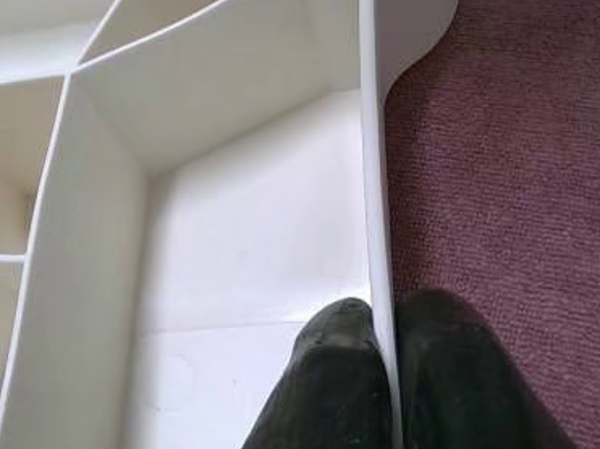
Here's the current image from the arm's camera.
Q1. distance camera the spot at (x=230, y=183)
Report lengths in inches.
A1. Roughly 5.9 in from the viewpoint.

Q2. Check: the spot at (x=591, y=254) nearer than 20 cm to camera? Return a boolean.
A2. True

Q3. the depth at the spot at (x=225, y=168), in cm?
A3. The camera is 15.3 cm from the spot at (x=225, y=168).

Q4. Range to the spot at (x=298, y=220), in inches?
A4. 5.6 in.

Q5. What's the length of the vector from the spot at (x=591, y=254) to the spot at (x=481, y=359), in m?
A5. Estimated: 0.075 m.

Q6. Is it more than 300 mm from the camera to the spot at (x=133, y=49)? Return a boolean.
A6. False

